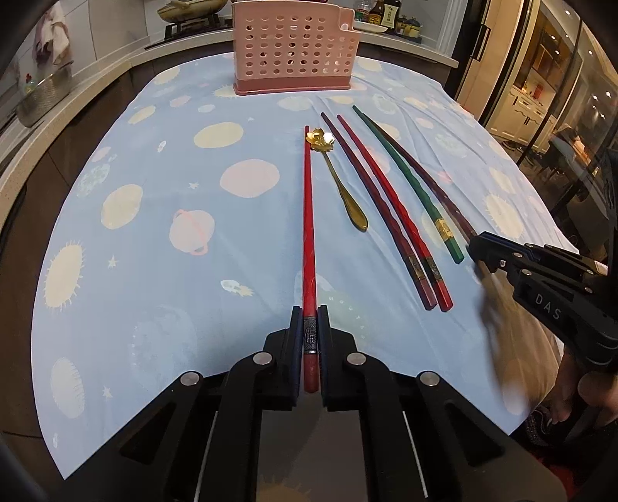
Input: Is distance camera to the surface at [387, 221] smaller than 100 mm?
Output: no
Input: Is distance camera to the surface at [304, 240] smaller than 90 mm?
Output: no
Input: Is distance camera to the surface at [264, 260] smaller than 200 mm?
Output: yes
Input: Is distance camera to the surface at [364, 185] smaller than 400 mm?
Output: yes
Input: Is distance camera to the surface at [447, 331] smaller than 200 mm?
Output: yes
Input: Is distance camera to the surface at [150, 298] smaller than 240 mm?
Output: yes
